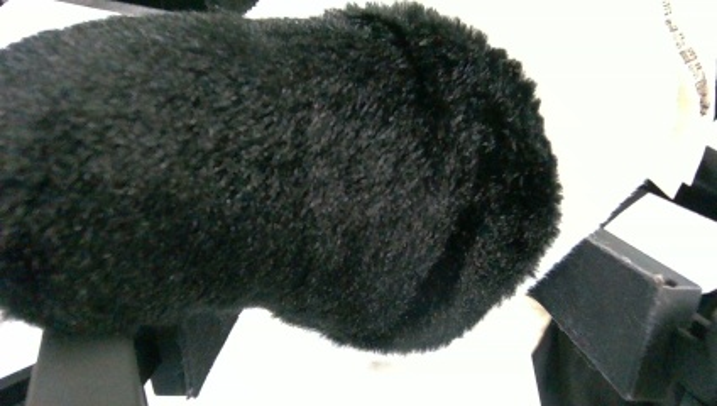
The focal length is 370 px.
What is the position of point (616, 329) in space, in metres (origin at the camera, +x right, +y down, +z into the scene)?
(0.053, 0.026, 0.074)

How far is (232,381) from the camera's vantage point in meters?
0.20

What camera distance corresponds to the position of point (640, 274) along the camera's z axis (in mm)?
69

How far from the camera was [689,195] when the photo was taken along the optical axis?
33.0 cm

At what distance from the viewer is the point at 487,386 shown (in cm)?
22.2

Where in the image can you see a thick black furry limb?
(279, 170)

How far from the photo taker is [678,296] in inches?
2.58

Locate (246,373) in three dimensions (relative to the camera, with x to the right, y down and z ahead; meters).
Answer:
(-0.063, 0.096, 0.206)

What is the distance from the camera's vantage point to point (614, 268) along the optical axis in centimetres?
7.4

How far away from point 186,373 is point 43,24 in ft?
1.47

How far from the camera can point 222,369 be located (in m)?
0.20

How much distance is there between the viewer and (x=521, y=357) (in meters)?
0.24

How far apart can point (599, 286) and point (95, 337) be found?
0.308 feet
